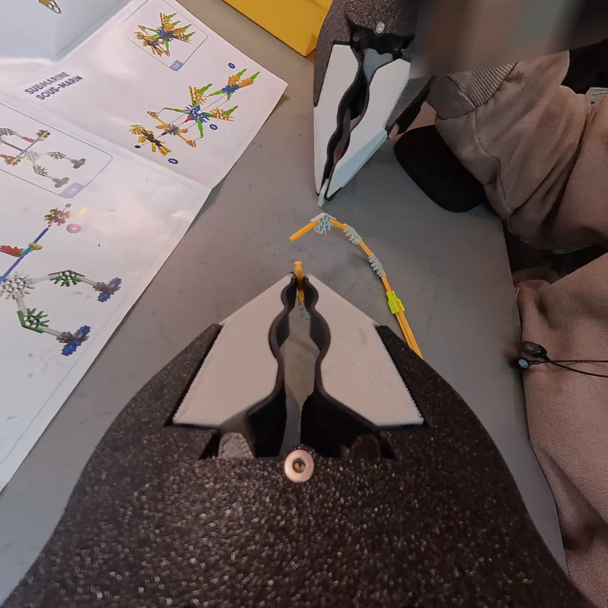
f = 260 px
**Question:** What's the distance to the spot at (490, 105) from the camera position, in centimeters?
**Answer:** approx. 26.1 cm

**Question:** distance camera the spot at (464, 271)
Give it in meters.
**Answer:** approx. 0.269 m

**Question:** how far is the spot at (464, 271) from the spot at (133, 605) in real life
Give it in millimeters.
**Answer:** approx. 313 mm

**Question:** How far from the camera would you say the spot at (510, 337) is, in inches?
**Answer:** approx. 9.9 in

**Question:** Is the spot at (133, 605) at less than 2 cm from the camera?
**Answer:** nope

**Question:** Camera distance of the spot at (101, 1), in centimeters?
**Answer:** approx. 21.3 cm

